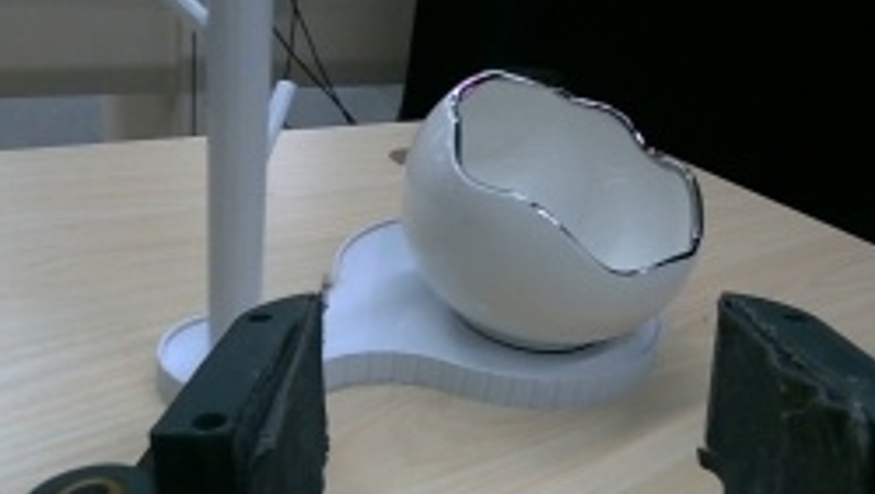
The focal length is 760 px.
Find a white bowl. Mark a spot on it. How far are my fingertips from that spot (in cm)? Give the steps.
Where the fingertips would meet: pixel (523, 345), depth: about 11.4 cm
White bowl: pixel (596, 211), depth: about 38.7 cm
Ahead = object depth - fingertip depth = 38.7 - 11.4 = 27.3 cm
Right of the fingertips: about 6.1 cm
Down from the fingertips: about -5.0 cm
Straight-line distance = sqrt(ahead^2 + right^2 + down^2) = sqrt(27.3^2 + 6.1^2 + (-5.0)^2) = 28.4 cm
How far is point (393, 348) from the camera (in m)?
0.319
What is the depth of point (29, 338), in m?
0.308
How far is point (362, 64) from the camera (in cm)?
187.6
